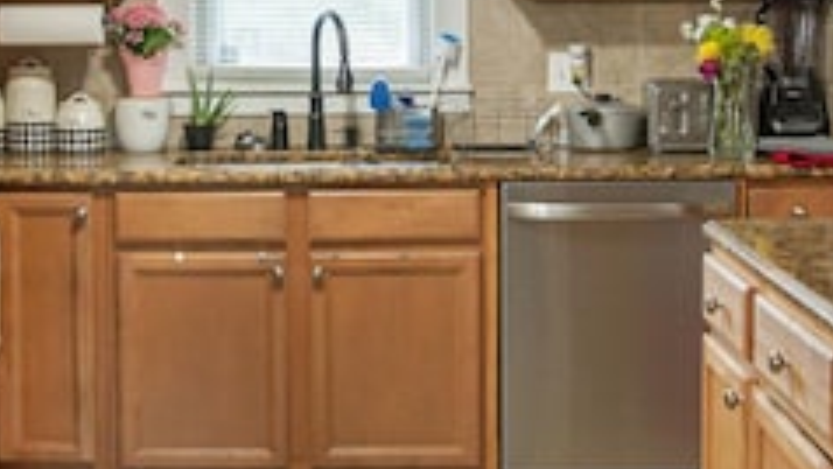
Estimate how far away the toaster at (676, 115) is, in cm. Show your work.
Edge pixels: (676, 76), (676, 154)
Actual size ≈ 21.6 cm
Size in the image = 154 − 76 = 78 px
Focal length ≈ 1640 px
Distance = focal length × actual size ÷ size in the image = 1640 × 21.6 ÷ 78 = 454.2 cm
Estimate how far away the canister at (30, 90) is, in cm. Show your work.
Edge pixels: (30, 57), (30, 124)
Actual size ≈ 19.6 cm
Size in the image = 124 − 57 = 67 px
Distance = focal length × actual size ÷ size in the image = 1640 × 19.6 ÷ 67 = 479.8 cm
